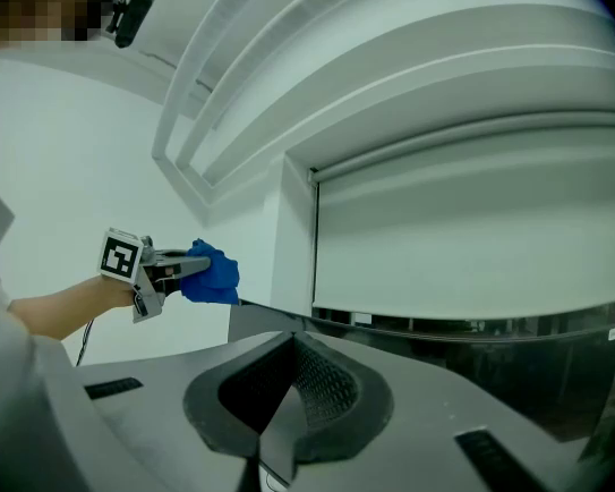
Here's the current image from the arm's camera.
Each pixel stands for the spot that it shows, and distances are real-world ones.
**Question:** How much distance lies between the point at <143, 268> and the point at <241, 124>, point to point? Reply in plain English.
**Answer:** My estimate is 97.0 centimeters.

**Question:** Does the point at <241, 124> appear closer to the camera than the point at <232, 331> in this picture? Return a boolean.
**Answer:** False

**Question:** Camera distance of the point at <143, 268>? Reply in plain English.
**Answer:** That's 19.9 centimeters.

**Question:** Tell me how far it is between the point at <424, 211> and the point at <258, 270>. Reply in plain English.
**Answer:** It comes to 60.9 centimeters.

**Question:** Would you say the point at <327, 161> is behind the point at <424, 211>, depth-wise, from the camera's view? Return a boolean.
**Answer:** True

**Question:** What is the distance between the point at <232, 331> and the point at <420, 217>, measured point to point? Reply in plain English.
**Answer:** It comes to 63.8 centimeters.

